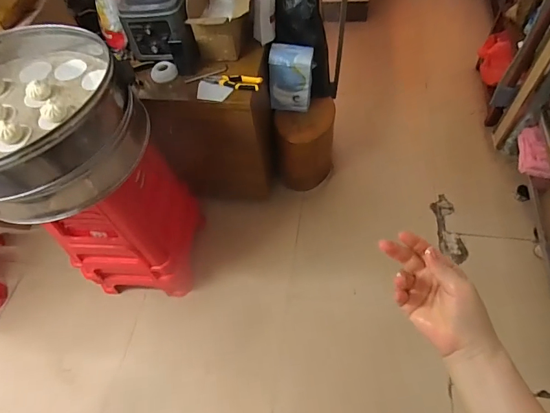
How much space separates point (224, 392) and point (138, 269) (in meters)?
0.568

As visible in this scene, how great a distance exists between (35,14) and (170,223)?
768 mm

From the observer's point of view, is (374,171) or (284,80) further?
(374,171)

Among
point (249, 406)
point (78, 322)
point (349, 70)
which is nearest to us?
point (249, 406)

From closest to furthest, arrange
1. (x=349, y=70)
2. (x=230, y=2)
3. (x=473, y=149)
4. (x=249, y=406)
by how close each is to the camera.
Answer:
(x=230, y=2), (x=249, y=406), (x=473, y=149), (x=349, y=70)

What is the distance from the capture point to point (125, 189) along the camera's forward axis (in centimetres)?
111.5

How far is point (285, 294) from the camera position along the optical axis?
61.66 inches

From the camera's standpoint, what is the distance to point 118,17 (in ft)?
4.037

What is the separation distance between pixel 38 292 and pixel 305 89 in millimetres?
1396

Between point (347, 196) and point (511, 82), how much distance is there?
2.815ft

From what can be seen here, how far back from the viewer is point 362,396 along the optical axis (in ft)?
4.656

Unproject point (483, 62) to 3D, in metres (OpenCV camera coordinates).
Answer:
(1.092, -0.756, 1.967)

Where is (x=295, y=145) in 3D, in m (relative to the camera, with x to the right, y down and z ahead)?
(0.082, -0.247, 1.513)

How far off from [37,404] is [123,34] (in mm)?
1399

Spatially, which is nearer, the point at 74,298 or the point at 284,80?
the point at 284,80

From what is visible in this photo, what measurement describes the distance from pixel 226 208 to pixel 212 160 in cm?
21.7

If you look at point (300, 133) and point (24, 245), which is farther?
point (24, 245)

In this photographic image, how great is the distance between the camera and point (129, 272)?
54.90 inches

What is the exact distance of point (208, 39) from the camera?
1245 mm

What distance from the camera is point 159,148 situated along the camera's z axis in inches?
58.02

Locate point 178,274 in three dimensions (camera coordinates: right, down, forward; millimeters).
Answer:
(-369, 260, 1440)

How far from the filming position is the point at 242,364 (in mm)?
1463

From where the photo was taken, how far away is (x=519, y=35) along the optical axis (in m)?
1.675
